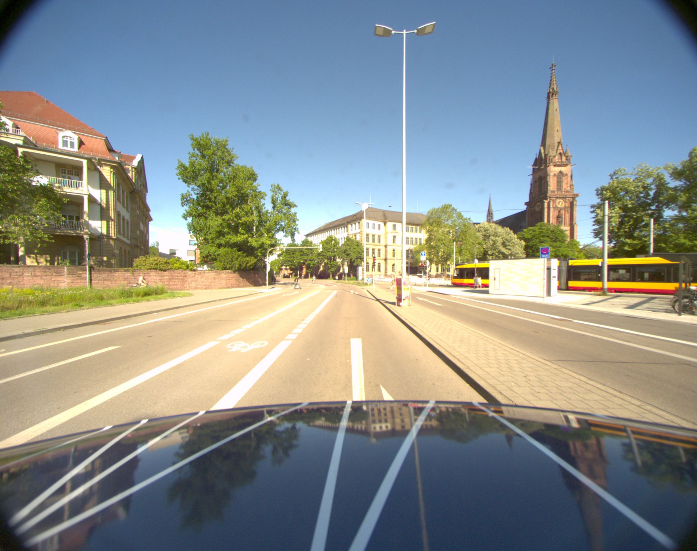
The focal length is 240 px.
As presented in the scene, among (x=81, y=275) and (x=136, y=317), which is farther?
(x=81, y=275)

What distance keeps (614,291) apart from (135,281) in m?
43.6

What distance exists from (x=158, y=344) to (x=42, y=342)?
12.3 ft

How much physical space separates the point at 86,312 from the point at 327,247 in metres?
67.7

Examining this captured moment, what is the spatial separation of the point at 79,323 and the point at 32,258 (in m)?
30.0

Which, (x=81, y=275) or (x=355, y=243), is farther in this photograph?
(x=355, y=243)

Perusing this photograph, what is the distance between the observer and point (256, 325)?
8.75m

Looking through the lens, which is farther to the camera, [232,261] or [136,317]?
[232,261]

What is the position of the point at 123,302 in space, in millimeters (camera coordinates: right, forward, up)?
(-12759, 13780, -1339)

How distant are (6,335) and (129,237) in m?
40.3

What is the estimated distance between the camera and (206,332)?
7768 millimetres

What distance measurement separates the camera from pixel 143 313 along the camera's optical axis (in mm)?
11581

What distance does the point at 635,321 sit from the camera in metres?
8.98

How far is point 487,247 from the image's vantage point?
68.7 meters

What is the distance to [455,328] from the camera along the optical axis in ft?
22.7

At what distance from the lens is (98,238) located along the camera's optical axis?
2922 centimetres

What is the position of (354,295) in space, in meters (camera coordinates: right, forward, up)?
(0.33, 19.73, -1.42)

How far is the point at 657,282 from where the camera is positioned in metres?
20.3

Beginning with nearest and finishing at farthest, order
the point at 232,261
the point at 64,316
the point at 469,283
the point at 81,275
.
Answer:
the point at 64,316
the point at 81,275
the point at 232,261
the point at 469,283

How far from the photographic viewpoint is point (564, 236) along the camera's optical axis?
77429mm

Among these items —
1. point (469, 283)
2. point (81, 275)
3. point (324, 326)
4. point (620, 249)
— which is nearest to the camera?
point (324, 326)

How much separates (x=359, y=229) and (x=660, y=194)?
60657 mm

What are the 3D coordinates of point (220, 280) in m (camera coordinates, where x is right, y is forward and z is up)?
(-15.44, 29.32, -0.29)
